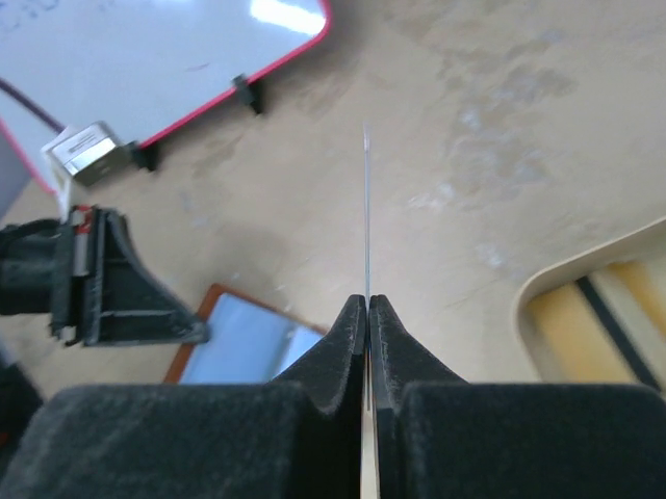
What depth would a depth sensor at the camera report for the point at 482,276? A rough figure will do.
The z-distance from the camera to the point at 482,276 is 0.34 meters.

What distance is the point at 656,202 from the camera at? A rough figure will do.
The range from the camera to the point at 656,202 is 0.30 meters.

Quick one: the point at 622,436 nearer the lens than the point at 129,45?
Yes

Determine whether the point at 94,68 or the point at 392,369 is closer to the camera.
Of the point at 392,369 and the point at 94,68, the one nearer the lens is the point at 392,369.

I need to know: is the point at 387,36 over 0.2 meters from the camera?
Yes

